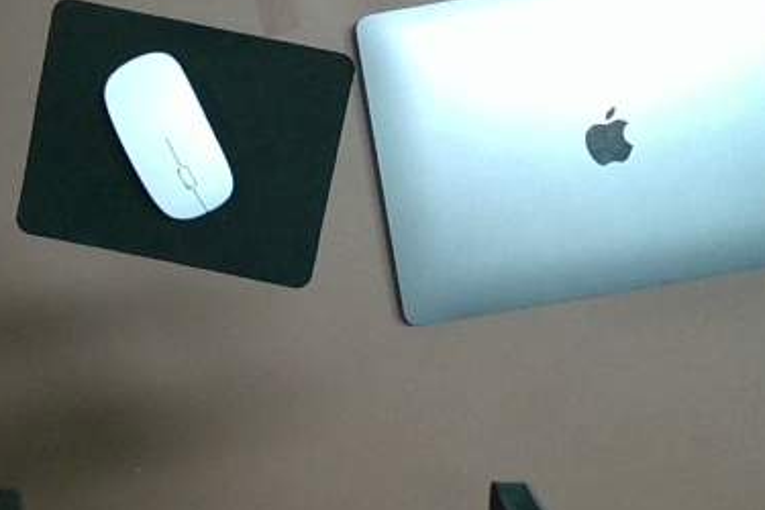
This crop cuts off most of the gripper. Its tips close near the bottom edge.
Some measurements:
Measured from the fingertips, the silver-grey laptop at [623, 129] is 432 mm away.
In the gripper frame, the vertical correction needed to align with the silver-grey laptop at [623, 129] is 80 mm up.
